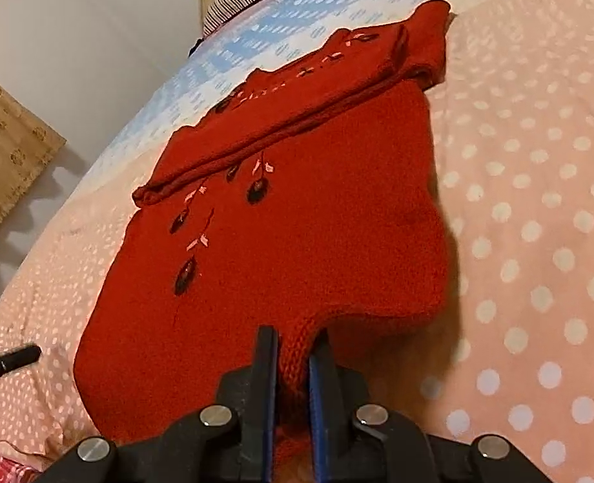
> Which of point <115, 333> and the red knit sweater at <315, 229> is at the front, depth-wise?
the red knit sweater at <315, 229>
